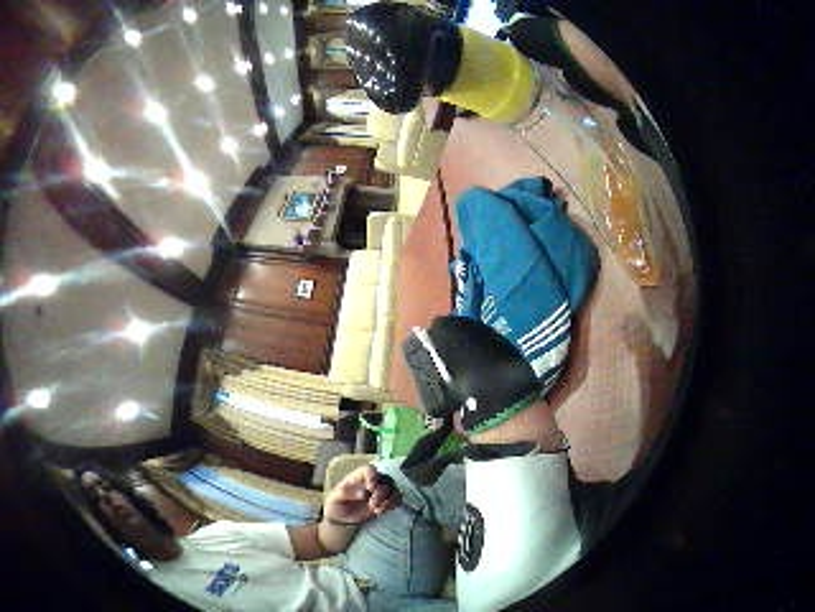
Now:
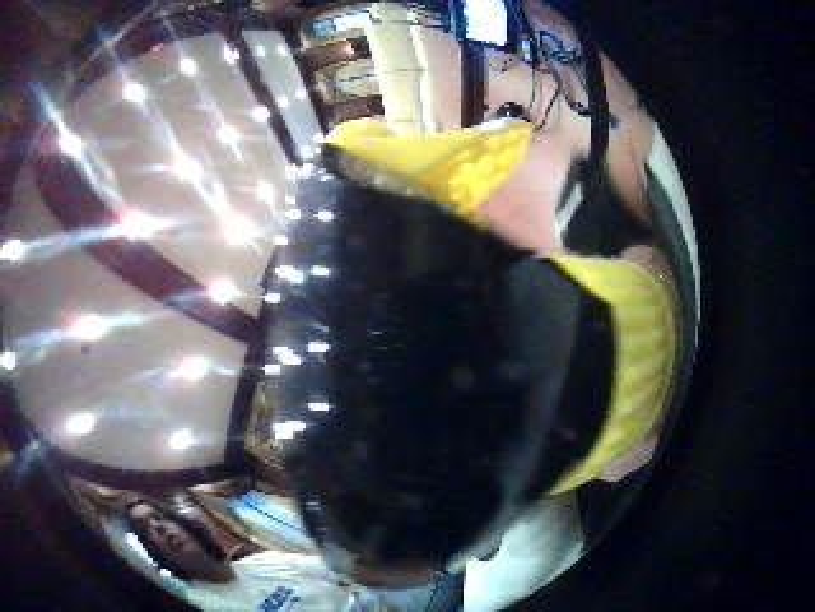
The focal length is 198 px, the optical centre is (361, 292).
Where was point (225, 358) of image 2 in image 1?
[170, 321]
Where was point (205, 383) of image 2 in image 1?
[151, 349]
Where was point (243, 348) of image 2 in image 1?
[187, 310]
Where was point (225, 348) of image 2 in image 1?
[170, 310]
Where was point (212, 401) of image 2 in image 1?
[159, 368]
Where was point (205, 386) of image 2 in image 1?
[151, 351]
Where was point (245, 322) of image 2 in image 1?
[191, 282]
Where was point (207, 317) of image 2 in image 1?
[155, 275]
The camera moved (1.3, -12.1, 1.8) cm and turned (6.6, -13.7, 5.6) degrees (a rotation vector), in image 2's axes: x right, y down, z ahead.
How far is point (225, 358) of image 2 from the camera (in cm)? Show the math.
In image 1: (170, 321)
Lens distortion: too large to triangulate
Estimated depth ≈ 345.5 cm
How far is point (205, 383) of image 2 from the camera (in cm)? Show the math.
In image 1: (151, 349)
Lens distortion: too large to triangulate
Estimated depth ≈ 290.9 cm
